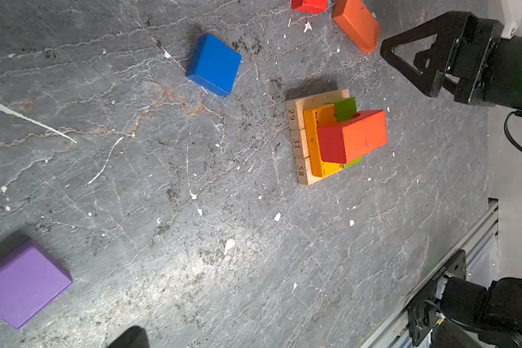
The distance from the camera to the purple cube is 16.0 cm.
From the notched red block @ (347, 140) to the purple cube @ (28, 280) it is 21.5 cm.
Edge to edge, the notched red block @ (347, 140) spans 3.1 cm.
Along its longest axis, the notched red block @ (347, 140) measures 6.0 cm.
